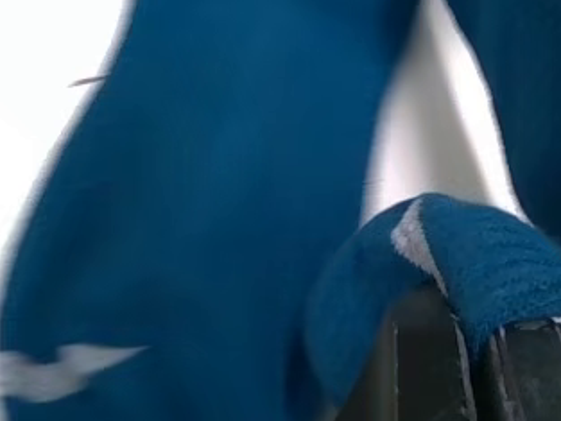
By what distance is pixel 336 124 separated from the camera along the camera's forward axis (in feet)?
0.634

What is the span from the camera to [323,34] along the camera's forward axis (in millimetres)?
213

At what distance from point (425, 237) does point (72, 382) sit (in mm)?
89

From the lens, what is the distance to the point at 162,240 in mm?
166

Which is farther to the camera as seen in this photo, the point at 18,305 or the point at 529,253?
the point at 18,305

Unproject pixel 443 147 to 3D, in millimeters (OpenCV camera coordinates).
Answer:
(45, -18, 192)

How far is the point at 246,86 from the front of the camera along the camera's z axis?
0.646 feet

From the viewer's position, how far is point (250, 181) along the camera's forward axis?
6.96 inches

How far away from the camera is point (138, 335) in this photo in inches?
6.06

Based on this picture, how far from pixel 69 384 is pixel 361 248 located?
0.071 metres

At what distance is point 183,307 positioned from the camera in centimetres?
15.7

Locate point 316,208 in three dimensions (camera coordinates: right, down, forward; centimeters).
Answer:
(0.9, -0.1, 17.5)

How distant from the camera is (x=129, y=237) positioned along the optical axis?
16.9 cm

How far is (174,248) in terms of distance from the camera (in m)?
0.165

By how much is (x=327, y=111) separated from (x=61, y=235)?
0.074m

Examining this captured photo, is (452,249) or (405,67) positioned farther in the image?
(405,67)

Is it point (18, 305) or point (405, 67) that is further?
point (405, 67)

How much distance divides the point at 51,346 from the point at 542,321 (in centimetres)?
11.4

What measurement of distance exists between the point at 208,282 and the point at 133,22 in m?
0.092

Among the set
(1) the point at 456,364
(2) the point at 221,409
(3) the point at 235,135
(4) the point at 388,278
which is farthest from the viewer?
(3) the point at 235,135

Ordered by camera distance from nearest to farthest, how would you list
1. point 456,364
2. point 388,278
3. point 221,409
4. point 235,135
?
point 456,364 → point 388,278 → point 221,409 → point 235,135

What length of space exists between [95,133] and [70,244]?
0.032m

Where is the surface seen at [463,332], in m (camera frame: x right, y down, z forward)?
(0.019, 0.013, 0.072)
